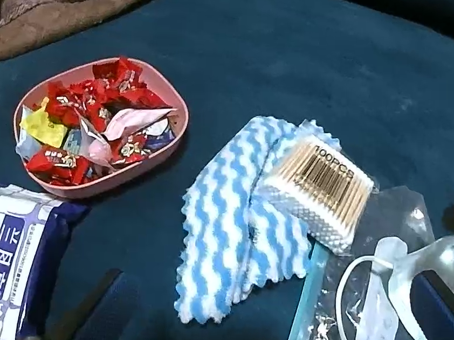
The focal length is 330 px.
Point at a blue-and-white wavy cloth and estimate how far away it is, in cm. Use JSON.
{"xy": [224, 240], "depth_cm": 18.6}
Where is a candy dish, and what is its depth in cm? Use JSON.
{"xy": [100, 127], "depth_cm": 23.1}
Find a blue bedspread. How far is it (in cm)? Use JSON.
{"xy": [385, 62], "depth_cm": 41.6}
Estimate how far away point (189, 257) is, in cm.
18.7
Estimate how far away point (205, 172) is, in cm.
22.9
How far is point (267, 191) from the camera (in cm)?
21.7
